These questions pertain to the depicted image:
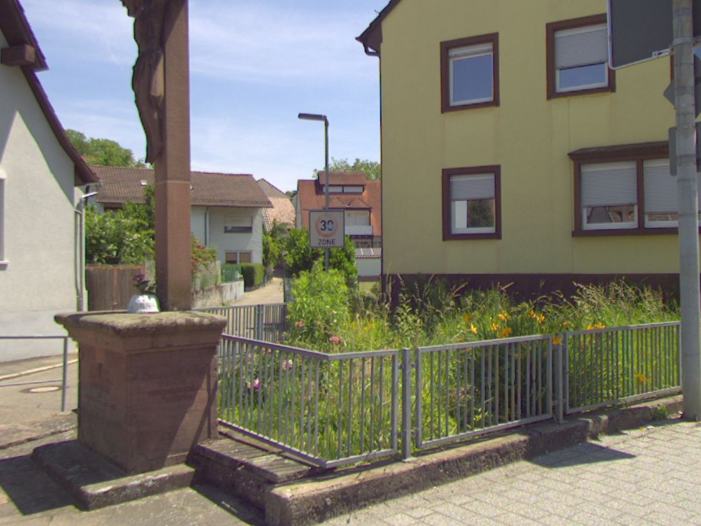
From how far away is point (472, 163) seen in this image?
15613 millimetres

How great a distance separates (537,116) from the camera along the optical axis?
1488 centimetres

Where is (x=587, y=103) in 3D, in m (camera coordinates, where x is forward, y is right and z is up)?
(14.37, 4.91, 3.19)

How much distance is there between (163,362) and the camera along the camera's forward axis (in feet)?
47.3

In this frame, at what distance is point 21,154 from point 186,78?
1182 centimetres

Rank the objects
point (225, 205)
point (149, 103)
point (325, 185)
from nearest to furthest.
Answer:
point (149, 103) → point (225, 205) → point (325, 185)

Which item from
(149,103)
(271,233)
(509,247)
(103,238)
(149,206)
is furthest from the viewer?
(271,233)

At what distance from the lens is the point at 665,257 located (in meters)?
13.7

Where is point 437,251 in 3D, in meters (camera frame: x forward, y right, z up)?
(16.04, 2.00, 0.27)

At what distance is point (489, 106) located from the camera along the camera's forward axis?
15.4 metres

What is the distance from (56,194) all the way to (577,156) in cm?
6417

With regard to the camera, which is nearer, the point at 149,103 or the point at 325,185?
the point at 149,103

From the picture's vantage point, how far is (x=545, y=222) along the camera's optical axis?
48.7 ft

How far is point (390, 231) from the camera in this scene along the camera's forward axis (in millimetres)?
16621

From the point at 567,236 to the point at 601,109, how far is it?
2.60 metres

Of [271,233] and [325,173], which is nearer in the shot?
[271,233]

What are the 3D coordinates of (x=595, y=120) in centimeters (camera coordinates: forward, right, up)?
(1430, 506, 283)

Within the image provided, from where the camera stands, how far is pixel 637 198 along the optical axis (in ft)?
45.8

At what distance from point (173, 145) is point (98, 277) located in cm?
1601

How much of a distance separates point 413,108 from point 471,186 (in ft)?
7.51

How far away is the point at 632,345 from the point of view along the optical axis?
6.57 m

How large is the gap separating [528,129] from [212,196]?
44081 millimetres

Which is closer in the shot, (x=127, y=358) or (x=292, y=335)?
(x=292, y=335)
